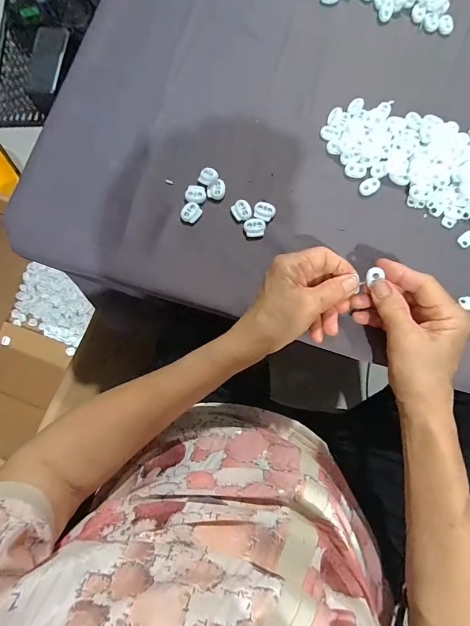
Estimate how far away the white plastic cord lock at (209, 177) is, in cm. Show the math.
Endpoints: (198, 177), (218, 177)
Physical size: about 2.2 cm
Size in pixels = 218 - 198 = 20 px
Focal length: about 340 px
Depth = focal length * physical size / size in pixels = 340 * 2.2 / 20 = 37.4 cm
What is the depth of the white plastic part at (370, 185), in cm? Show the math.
Endpoints: (358, 187), (380, 187)
Physical size: about 2.2 cm
Size in pixels = 380 - 358 = 22 px
Depth = focal length * physical size / size in pixels = 340 * 2.2 / 22 = 34.0 cm
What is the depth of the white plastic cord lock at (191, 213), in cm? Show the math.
Endpoints: (191, 202), (191, 225)
Physical size: about 2.4 cm
Size in pixels = 225 - 202 = 23 px
Depth = focal length * physical size / size in pixels = 340 * 2.4 / 23 = 35.5 cm
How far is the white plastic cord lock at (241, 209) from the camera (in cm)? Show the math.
Endpoints: (235, 202), (249, 218)
Physical size: about 2.3 cm
Size in pixels = sqrt((249 - 235)^2 + (218 - 202)^2) = 21 px
Depth = focal length * physical size / size in pixels = 340 * 2.3 / 21 = 37.2 cm
